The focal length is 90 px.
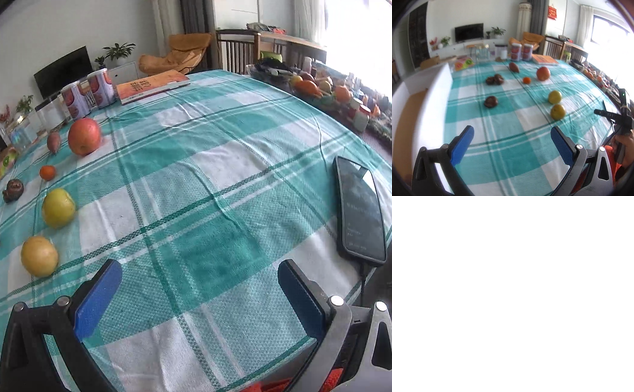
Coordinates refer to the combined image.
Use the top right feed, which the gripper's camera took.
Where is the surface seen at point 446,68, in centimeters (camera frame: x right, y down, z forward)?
(-26.0, -12.7, 28.6)

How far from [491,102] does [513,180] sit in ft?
0.713

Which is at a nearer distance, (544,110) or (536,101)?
(544,110)

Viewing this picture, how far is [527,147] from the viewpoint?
200mm

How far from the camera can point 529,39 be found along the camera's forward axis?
2.050 metres

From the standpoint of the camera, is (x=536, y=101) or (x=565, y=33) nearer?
(x=536, y=101)

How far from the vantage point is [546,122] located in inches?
10.10

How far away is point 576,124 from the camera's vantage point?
0.252m

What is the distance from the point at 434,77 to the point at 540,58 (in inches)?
25.86

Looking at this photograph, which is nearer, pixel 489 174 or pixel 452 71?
pixel 489 174

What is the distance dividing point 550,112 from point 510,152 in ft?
0.581

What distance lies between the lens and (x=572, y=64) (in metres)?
0.820

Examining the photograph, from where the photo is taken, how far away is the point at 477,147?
7.49 inches

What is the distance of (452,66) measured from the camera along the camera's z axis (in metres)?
0.431

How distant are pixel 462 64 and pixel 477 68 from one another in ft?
0.326

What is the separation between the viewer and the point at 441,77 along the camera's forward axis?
23.6cm

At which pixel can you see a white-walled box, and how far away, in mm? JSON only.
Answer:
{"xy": [442, 90], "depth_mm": 243}

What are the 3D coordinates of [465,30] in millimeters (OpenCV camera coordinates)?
(-1318, -1982, 1865)
